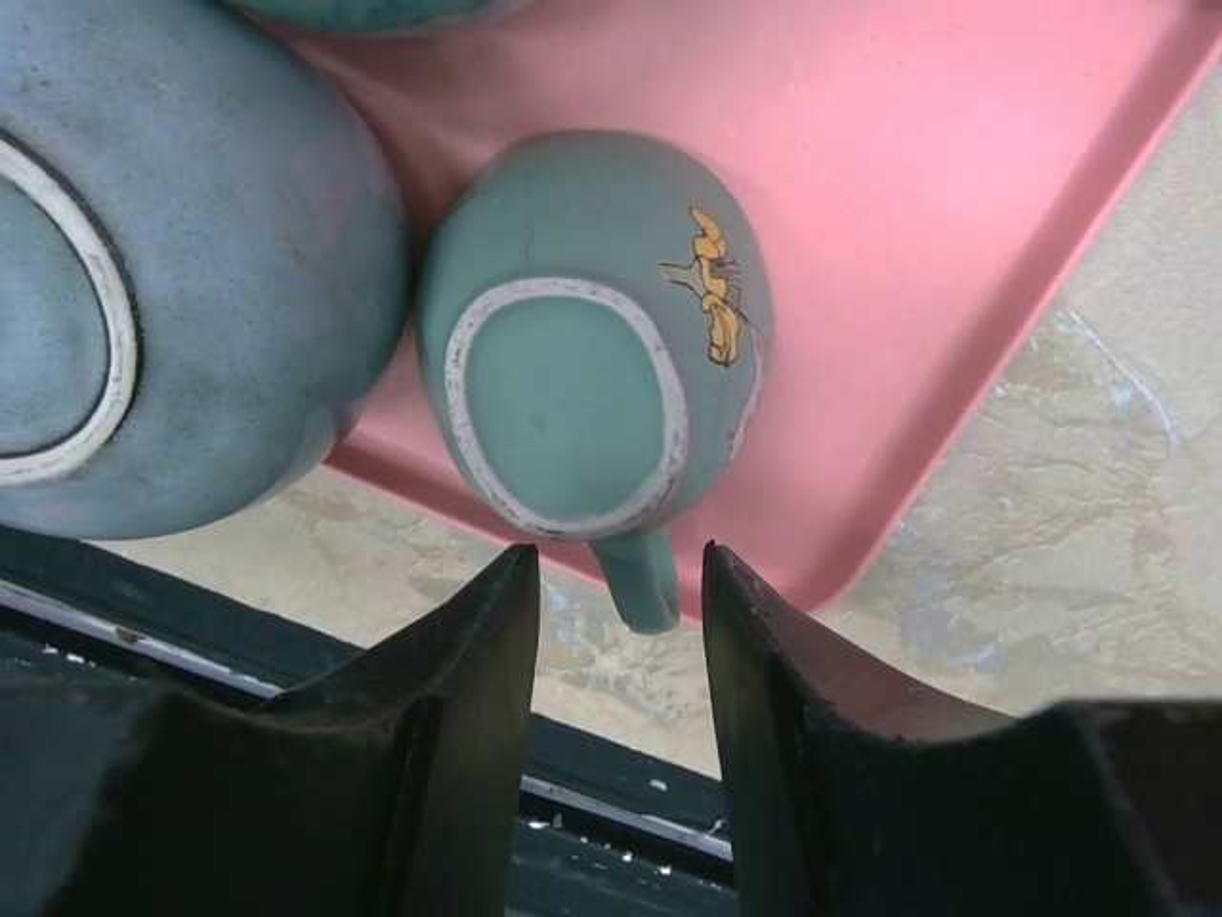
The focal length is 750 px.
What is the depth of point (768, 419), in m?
0.19
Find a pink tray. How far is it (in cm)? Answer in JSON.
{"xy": [923, 153], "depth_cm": 16.6}
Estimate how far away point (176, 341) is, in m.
0.10
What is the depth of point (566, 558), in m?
0.21
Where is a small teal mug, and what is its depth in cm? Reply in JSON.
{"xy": [596, 304], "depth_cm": 12.1}
